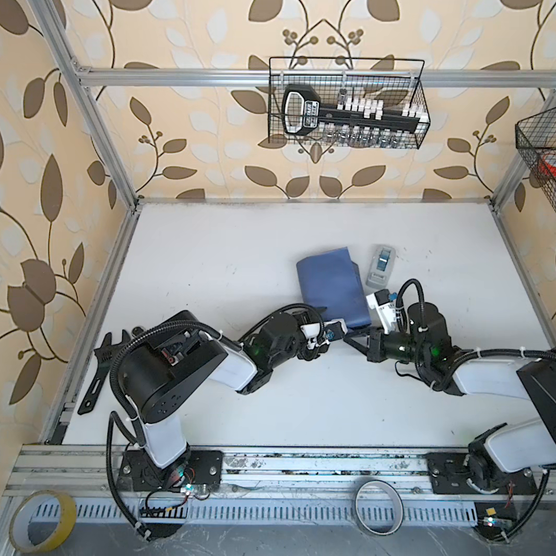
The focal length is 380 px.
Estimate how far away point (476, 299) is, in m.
1.001
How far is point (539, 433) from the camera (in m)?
0.524
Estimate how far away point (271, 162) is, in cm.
114.1
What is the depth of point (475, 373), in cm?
61.2
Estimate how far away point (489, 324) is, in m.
0.953
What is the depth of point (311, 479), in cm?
74.9
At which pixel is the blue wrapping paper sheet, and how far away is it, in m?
(332, 282), 0.953 m
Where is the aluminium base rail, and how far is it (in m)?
(36, 471), 0.771 m
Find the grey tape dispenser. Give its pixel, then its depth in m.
(382, 263), 1.020 m
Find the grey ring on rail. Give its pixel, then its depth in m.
(397, 516), 0.714 m
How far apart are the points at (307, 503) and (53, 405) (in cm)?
61.2
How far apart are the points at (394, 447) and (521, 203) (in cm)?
80.7
